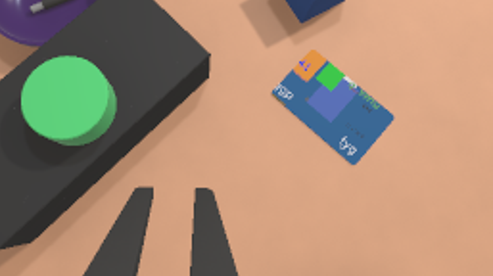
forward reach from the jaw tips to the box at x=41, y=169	10.3 cm.
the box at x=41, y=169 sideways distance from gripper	9.5 cm to the left.
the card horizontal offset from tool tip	11.1 cm to the right.
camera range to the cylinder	23.6 cm.
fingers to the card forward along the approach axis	18.2 cm.
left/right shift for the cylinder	7.3 cm to the left.
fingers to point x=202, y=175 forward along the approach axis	14.7 cm.
